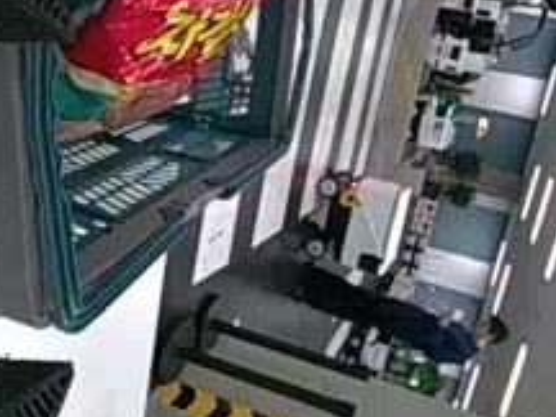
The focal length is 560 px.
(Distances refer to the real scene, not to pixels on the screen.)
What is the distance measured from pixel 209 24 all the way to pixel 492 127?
14707 millimetres

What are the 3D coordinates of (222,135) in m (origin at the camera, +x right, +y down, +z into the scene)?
(-0.049, -0.065, 0.496)

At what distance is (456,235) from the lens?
14.595 m

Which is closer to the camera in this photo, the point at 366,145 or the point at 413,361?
the point at 366,145

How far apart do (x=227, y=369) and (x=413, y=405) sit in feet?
3.494

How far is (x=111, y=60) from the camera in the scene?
323 millimetres

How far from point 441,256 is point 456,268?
51.1cm

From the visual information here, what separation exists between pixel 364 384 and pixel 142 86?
114.50 inches

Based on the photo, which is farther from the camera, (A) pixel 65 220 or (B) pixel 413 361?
(B) pixel 413 361

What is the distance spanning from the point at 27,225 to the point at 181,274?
2.367 metres

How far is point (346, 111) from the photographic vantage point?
4819mm

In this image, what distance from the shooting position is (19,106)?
0.665 feet

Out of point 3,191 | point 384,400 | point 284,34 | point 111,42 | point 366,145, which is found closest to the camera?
point 3,191

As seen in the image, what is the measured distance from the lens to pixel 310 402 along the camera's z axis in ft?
7.889

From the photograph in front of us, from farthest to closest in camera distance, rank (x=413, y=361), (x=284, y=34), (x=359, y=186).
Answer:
(x=413, y=361) > (x=359, y=186) > (x=284, y=34)

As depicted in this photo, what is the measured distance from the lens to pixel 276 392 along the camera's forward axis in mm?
2456

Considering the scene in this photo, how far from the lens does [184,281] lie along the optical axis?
2590 mm

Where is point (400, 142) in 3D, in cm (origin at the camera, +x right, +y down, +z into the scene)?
(162.0, -87.2, 738.6)

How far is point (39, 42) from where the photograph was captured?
0.195 meters

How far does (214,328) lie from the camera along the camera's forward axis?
2977mm

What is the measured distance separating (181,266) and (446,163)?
1278.8 centimetres

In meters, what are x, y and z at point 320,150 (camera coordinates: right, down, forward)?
(0.331, -0.452, 4.351)

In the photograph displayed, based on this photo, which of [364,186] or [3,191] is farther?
[364,186]
